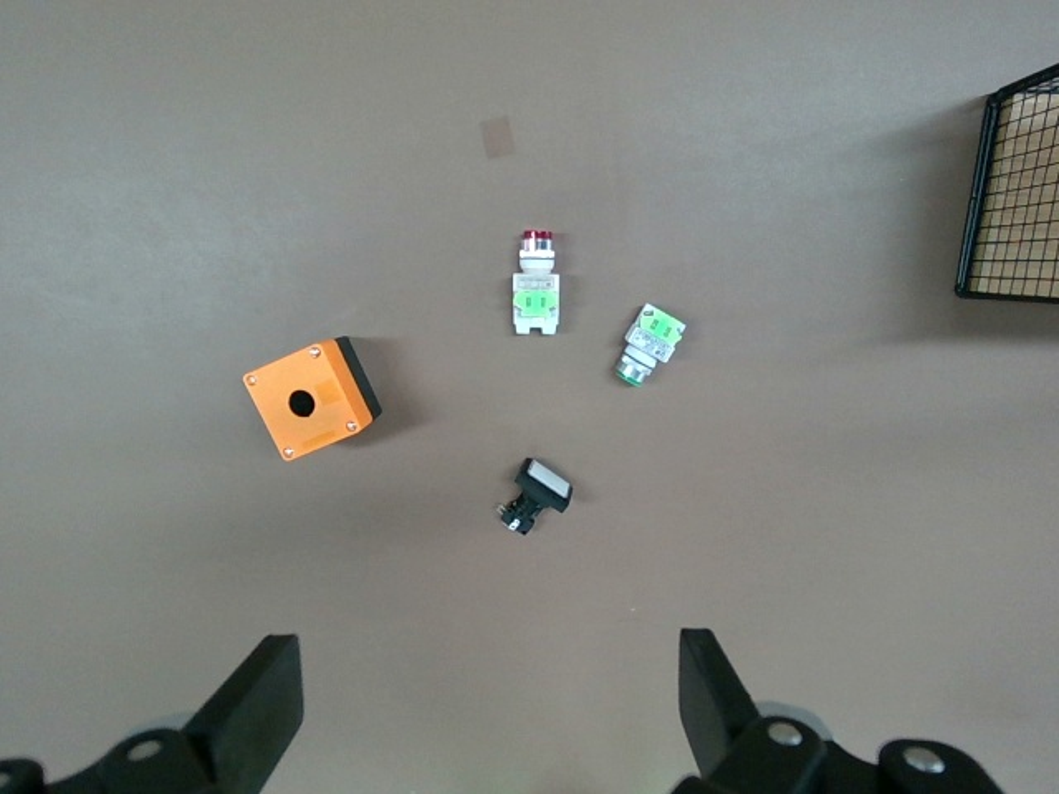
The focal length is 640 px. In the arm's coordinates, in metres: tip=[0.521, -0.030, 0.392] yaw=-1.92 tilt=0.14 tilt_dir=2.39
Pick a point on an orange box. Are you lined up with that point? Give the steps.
Orange box: pixel (315, 397)
Spot straight below the gripper: (548, 374)
Error right in the picture ≈ -0.181 m
Error up in the picture ≈ -0.005 m
Picture right, in the arm's axes = (cos(yaw), sin(yaw)) = (cos(-1.92), sin(-1.92)) = (-0.342, -0.940)
Picture up, in the arm's axes = (-sin(yaw), cos(yaw)) = (0.940, -0.342)
Move = error right · picture right + error up · picture up = -0.181 · (-0.342, -0.940) + (-0.005) · (0.940, -0.342) = (0.057, 0.172) m
Goal = tip + move = (0.521, -0.030) + (0.057, 0.172) = (0.578, 0.142) m
Length of the move = √(0.057² + 0.172²) = 0.181 m
Lined up (within 0.02 m)? 0.181 ≥ 0.02, so no
